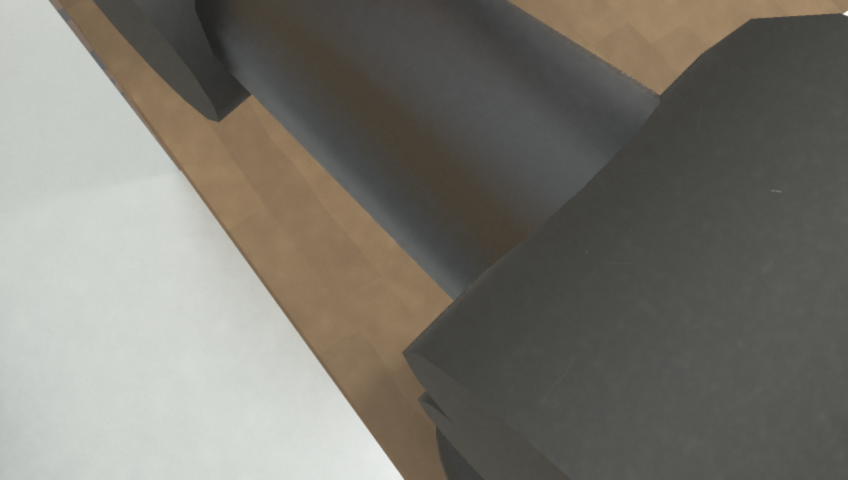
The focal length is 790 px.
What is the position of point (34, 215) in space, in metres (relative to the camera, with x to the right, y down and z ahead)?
(-0.557, -0.035, 1.126)

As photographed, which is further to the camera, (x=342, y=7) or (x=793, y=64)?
(x=342, y=7)

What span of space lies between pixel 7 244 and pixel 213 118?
36.31 inches

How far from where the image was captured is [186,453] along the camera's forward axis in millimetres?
1029

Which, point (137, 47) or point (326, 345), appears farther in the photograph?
point (326, 345)

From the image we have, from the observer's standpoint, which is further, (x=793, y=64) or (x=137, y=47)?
(x=137, y=47)

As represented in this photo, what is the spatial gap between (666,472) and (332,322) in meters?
0.307

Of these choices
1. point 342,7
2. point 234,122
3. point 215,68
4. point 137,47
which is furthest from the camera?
point 234,122

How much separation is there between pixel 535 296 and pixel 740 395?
4.0 centimetres

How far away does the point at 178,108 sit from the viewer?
460 millimetres

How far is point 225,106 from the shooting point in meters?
0.324

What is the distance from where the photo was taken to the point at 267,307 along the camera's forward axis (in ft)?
3.567

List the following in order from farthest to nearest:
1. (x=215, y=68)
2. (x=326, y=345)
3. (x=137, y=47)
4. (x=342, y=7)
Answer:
(x=326, y=345) > (x=137, y=47) > (x=215, y=68) > (x=342, y=7)

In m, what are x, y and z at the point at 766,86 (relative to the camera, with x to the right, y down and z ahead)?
(0.070, -0.031, 0.160)

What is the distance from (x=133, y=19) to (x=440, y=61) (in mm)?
160

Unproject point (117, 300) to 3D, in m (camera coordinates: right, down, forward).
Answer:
(-0.424, 0.084, 1.090)

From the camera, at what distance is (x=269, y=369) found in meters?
1.062

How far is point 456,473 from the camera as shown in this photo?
1.201 ft

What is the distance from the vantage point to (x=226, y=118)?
1.503 ft

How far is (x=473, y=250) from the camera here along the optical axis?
0.624ft

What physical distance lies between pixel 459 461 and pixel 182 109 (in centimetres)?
25.6

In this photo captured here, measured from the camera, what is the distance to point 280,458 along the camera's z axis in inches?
40.46

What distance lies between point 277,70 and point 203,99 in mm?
85
